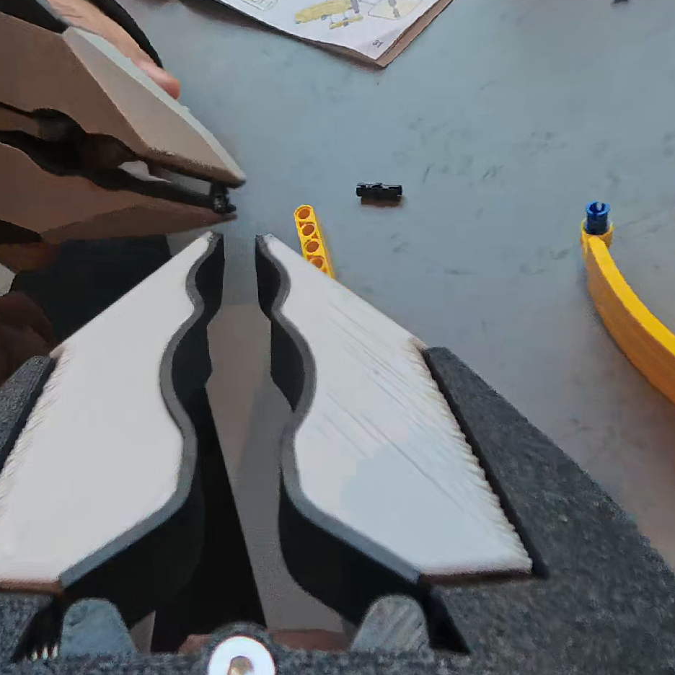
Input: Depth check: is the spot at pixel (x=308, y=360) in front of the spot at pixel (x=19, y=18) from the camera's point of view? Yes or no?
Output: Yes.
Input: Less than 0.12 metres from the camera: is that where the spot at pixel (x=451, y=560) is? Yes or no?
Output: Yes.
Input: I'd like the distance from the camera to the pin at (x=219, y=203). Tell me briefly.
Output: It's about 0.150 metres away.
